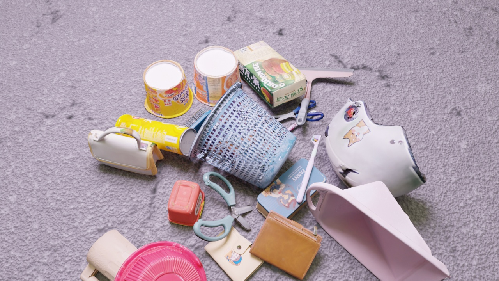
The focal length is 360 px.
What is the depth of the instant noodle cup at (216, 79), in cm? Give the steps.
Endpoints: (213, 45), (213, 106)
Real size ≈ 17.3 cm
Size in pixels = 106 - 45 = 61 px
Depth = focal length · real size / size in pixels = 360 · 17.3 / 61 = 102.1 cm
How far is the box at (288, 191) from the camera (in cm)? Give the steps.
Endpoints: (263, 216), (316, 168)
Real size ≈ 17.3 cm
Size in pixels = √((316 - 263)² + (216 - 168)²) = 72 px
Depth = focal length · real size / size in pixels = 360 · 17.3 / 72 = 86.5 cm
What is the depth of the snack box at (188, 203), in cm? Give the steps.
Endpoints: (185, 180), (185, 225)
Real size ≈ 10.6 cm
Size in pixels = 225 - 180 = 45 px
Depth = focal length · real size / size in pixels = 360 · 10.6 / 45 = 84.8 cm
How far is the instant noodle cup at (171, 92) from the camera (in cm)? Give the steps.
Endpoints: (168, 60), (168, 118)
Real size ≈ 16.3 cm
Size in pixels = 118 - 60 = 58 px
Depth = focal length · real size / size in pixels = 360 · 16.3 / 58 = 101.2 cm
